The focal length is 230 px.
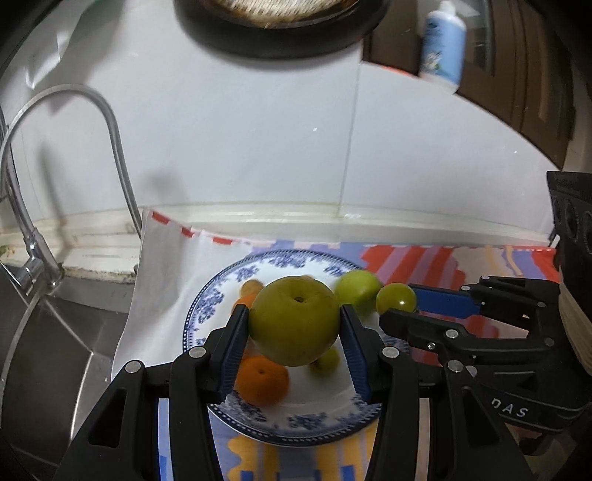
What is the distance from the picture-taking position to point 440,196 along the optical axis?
28.5 cm

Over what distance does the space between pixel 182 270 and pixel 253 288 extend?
0.10 m

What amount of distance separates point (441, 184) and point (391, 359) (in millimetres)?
303

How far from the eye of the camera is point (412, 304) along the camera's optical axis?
0.13 m

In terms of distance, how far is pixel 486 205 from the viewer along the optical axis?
29.2 centimetres

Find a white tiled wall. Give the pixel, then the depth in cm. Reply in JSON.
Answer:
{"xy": [258, 147], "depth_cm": 24.0}

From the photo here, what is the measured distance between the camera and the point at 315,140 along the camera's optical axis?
237 millimetres

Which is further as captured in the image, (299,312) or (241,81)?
(241,81)

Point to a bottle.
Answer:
(442, 44)

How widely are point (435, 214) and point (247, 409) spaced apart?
0.36m

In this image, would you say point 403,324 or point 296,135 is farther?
point 296,135

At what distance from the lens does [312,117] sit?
219 millimetres

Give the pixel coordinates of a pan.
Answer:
(281, 26)

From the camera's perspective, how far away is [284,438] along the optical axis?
4.83 inches

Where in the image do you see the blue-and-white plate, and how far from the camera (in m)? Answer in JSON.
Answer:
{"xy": [296, 422], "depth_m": 0.136}

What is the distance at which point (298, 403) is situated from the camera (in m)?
0.15

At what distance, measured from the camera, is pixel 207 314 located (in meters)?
0.21

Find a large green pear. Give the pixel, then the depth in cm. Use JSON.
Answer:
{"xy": [295, 320], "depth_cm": 9.8}

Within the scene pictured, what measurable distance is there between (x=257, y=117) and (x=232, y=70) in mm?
65

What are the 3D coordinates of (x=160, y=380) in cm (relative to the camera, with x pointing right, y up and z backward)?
(-4.8, -4.6, -6.2)

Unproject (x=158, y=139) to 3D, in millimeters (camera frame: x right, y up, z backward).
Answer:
(-164, 137, -217)

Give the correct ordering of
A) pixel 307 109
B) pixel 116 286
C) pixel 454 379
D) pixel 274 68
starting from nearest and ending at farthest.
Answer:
pixel 454 379
pixel 274 68
pixel 307 109
pixel 116 286
